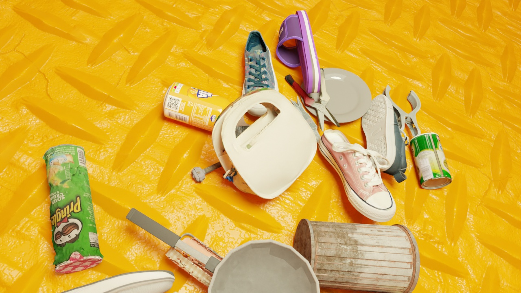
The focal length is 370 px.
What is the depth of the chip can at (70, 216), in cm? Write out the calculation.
Edge pixels: (58, 145), (79, 271)
Actual size across the view ≈ 22.4 cm
Apparent size = √((79 − 58)² + (271 − 145)²) = 128 px
Distance = focal length × actual size / apparent size = 370 × 22.4 / 128 = 64.8 cm
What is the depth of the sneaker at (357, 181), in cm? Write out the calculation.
Edge pixels: (332, 129), (386, 221)
Actual size across the view ≈ 22.0 cm
Apparent size = √((386 − 332)² + (221 − 129)²) = 107 px
Distance = focal length × actual size / apparent size = 370 × 22.0 / 107 = 76.1 cm
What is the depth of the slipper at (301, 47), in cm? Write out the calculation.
Edge pixels: (290, 14), (309, 94)
Actual size across the view ≈ 20.3 cm
Apparent size = √((309 − 290)² + (94 − 14)²) = 82 px
Distance = focal length × actual size / apparent size = 370 × 20.3 / 82 = 91.6 cm
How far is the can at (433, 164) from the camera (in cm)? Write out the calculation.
Edge pixels: (424, 133), (438, 188)
Actual size across the view ≈ 13.4 cm
Apparent size = √((438 − 424)² + (188 − 133)²) = 57 px
Distance = focal length × actual size / apparent size = 370 × 13.4 / 57 = 87.0 cm
